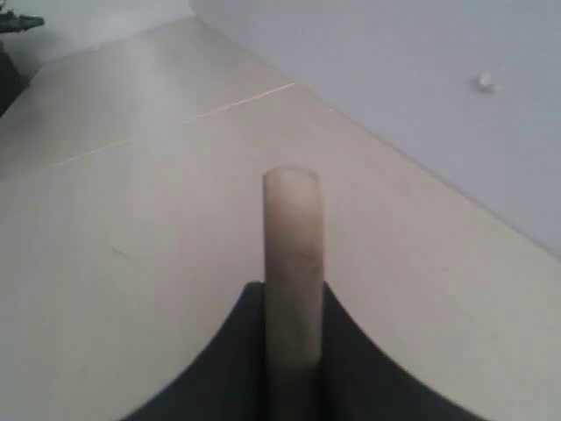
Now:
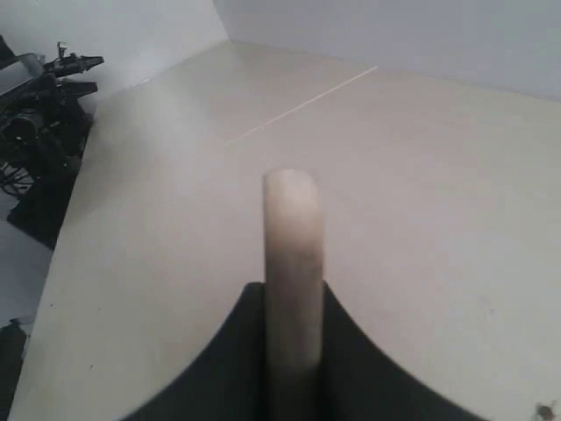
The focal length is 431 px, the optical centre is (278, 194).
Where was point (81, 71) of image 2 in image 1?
[18, 30]
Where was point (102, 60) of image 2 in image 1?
[42, 22]
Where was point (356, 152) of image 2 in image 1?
[222, 184]
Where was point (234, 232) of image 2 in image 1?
[62, 260]
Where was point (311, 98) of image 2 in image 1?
[220, 108]
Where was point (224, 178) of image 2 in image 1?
[94, 187]
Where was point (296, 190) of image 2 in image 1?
moved
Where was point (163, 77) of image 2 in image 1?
[113, 47]
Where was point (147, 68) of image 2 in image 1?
[101, 35]
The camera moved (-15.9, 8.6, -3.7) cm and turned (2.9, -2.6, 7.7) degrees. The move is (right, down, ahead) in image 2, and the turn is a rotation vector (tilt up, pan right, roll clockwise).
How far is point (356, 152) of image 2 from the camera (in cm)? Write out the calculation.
In image 1: (222, 184)
Lens distortion: small
Corrected for the turn = (222, 184) rotated by (-2.9, 2.6, -7.7) degrees = (242, 212)
Shift in x = 242 - 356 = -114 px
Pixels from centre = 242 - 278 = -36 px
Depth = (focal length × move right - pixels from centre × move ahead) / shift = (431 × (-15.9) - (-36) × (-3.7)) / (-114) = (-6852.9 - 133.2) / (-114) = -6986.1 / (-114) = 61.3 cm
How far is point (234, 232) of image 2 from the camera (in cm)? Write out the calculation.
In image 1: (62, 260)
Lens distortion: small
Corrected for the turn = (62, 260) rotated by (-2.9, 2.6, -7.7) degrees = (96, 308)
Shift in x = 96 - 234 = -138 px
Pixels from centre = 96 - 278 = -182 px
Depth = (focal length × move right - pixels from centre × move ahead) / shift = (431 × (-15.9) - (-182) × (-3.7)) / (-138) = (-6852.9 - 673.4) / (-138) = -7526.3 / (-138) = 54.5 cm
